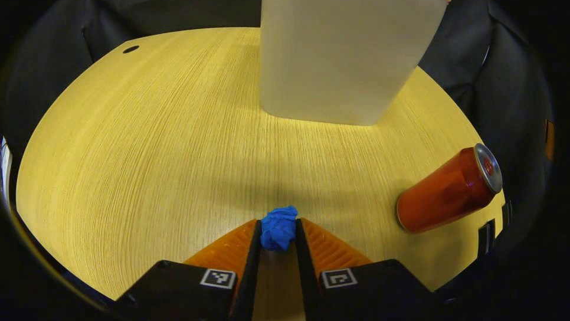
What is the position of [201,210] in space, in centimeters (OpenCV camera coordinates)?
(-8.2, 5.8, 16.9)

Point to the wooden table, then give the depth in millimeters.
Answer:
[153,143], 199 millimeters

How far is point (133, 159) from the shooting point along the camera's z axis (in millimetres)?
182

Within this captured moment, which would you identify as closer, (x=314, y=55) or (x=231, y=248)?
(x=231, y=248)

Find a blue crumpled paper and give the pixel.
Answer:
[279,227]

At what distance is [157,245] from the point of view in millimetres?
140

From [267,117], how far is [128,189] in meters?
0.209

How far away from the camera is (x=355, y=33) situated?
5.06 inches

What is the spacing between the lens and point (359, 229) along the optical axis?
181mm

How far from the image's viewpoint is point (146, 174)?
176 millimetres

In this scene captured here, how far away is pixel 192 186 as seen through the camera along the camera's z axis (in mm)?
181

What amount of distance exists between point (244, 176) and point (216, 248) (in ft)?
0.343

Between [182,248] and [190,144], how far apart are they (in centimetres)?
13.7

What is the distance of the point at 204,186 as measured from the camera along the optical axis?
18.4cm

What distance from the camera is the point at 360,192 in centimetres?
20.6

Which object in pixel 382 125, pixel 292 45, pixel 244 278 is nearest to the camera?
pixel 244 278

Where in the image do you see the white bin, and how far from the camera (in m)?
(345,30), 0.128 m

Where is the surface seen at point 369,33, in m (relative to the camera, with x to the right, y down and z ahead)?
(0.082, -0.133, 0.127)

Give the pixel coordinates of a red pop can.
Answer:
(448, 190)

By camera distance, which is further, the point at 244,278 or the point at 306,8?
the point at 306,8

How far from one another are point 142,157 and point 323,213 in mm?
224
